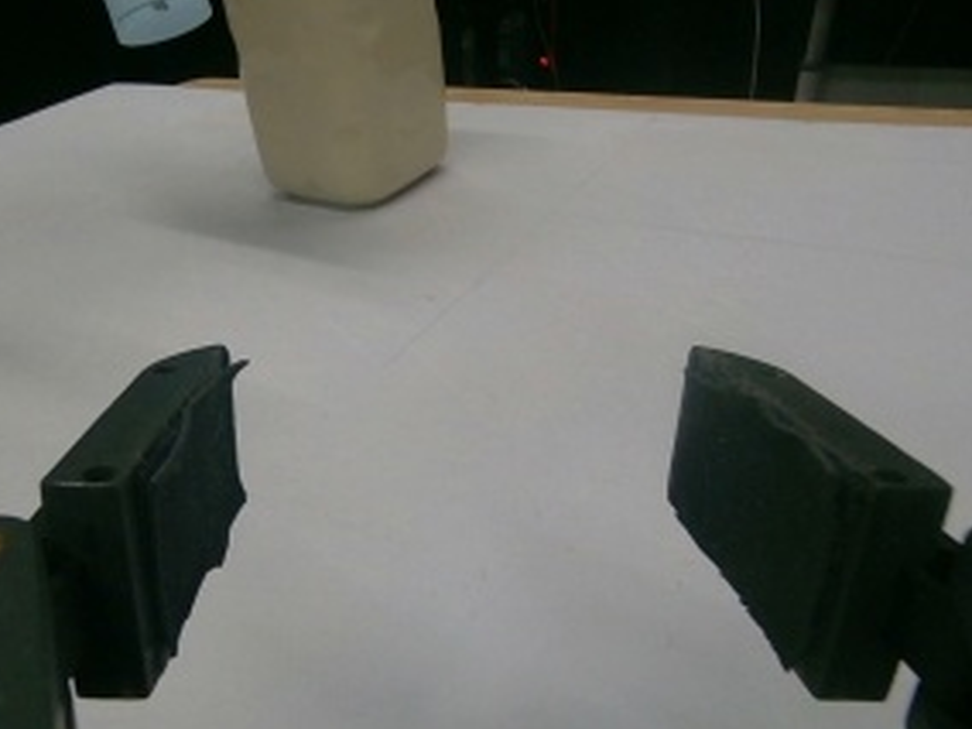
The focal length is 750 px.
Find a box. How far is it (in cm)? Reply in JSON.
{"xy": [343, 80], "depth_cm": 32.6}
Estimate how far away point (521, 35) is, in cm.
194.2
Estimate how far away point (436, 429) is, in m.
0.223
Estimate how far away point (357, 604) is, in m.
0.175
